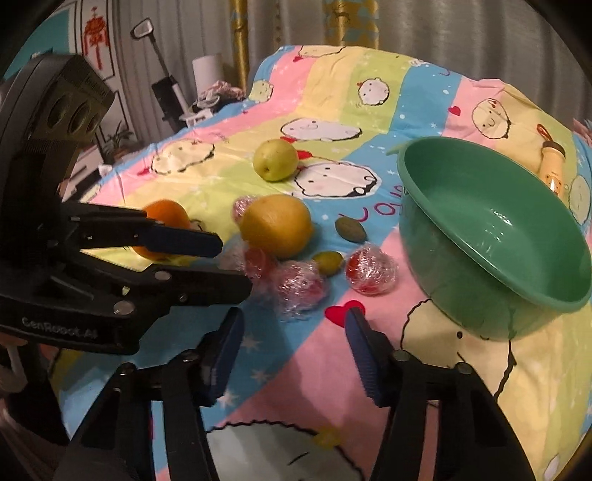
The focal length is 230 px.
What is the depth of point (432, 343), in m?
0.126
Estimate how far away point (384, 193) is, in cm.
24.7
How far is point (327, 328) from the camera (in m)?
0.144
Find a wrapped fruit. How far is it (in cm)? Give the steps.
Location: (300, 289)
Endpoints: (290, 260), (308, 309)
Apparent size = √((308 − 290)² + (309 − 260)²) = 52 px
Real size ≈ 3.4 cm
Distance from the camera = focal length × real size ÷ apparent size = 230 × 3.4 ÷ 52 = 15.0 cm
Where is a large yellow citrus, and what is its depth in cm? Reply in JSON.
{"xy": [276, 226], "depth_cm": 16.3}
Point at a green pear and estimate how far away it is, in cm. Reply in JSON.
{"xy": [276, 160], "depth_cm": 25.3}
